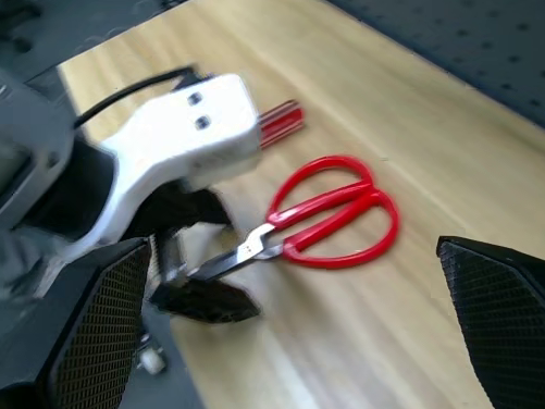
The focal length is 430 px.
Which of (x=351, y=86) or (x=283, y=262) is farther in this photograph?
(x=351, y=86)

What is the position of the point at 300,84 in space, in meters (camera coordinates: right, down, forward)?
(0.026, -0.112, 0.402)

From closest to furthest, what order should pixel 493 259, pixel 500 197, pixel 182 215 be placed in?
1. pixel 493 259
2. pixel 182 215
3. pixel 500 197

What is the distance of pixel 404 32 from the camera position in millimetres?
435

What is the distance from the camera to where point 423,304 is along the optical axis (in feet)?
0.834

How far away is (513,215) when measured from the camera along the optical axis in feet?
0.913

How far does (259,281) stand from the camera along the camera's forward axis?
0.285 meters

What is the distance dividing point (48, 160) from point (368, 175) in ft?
0.707

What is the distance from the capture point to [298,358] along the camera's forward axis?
0.251 meters

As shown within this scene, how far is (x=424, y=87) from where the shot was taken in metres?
0.364

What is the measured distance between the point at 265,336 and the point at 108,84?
352mm

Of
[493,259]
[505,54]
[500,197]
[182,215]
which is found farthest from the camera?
[505,54]

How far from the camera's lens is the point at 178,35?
0.510m

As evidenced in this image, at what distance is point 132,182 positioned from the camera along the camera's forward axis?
18.3cm

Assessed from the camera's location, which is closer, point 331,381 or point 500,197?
point 331,381

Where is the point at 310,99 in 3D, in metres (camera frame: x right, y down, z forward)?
(0.033, -0.093, 0.386)

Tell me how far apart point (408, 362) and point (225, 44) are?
0.376 meters

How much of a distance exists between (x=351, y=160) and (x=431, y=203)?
0.214 feet

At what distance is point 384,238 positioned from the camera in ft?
0.919

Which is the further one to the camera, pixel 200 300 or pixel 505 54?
pixel 505 54

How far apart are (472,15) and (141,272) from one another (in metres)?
0.367

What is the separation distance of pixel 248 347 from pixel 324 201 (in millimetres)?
112

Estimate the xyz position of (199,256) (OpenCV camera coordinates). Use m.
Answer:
(-0.052, 0.037, 0.307)
